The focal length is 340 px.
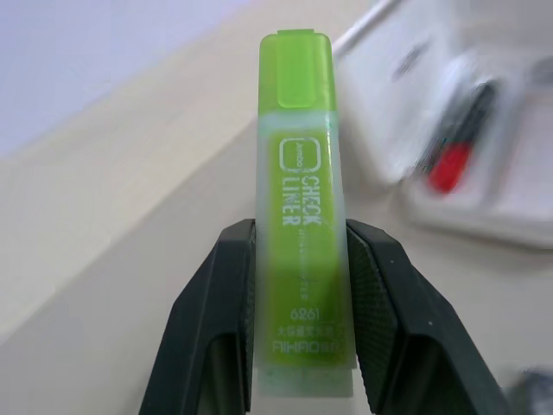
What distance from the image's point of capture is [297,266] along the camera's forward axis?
81 mm

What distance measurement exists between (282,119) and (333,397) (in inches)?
2.81

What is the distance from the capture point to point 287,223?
3.32 inches

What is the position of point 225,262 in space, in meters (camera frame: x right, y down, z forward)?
(-0.010, 0.011, 0.070)

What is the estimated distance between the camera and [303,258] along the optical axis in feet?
0.268

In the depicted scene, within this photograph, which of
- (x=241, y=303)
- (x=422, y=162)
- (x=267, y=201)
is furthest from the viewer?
(x=422, y=162)

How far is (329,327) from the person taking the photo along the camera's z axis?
0.078m

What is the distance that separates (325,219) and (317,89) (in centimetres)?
4.1

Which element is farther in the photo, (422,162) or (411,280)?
(422,162)

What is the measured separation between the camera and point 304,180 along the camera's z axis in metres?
0.087

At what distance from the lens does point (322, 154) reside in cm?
9.0

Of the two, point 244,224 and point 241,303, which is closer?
point 241,303

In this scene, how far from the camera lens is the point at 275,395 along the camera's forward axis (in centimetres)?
7.9

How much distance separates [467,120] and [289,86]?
0.660 ft

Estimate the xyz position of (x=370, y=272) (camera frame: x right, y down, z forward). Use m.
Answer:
(0.019, 0.013, 0.068)

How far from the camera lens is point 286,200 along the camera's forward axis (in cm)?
8.6

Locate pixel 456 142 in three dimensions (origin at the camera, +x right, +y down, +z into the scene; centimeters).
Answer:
(12.5, -4.7, 23.4)

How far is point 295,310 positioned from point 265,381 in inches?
0.71

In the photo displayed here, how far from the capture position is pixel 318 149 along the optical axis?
0.298ft

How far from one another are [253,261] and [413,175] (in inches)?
7.15

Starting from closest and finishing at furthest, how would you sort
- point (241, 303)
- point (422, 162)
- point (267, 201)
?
point (241, 303) → point (267, 201) → point (422, 162)

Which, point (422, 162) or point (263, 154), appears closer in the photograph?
point (263, 154)

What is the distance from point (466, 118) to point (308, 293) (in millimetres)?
231
